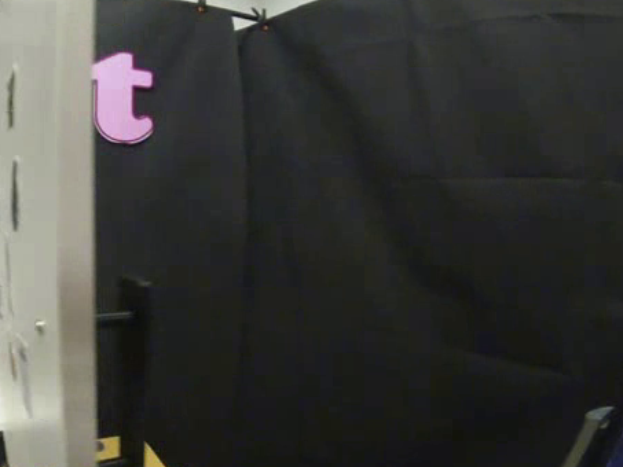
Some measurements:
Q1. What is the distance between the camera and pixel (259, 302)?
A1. 105 cm

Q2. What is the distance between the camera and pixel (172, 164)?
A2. 94 cm

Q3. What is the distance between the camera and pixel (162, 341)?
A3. 93 cm

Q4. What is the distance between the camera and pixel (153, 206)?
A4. 91 cm

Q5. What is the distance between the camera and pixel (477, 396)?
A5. 75 cm

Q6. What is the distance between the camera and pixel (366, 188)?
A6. 91 cm

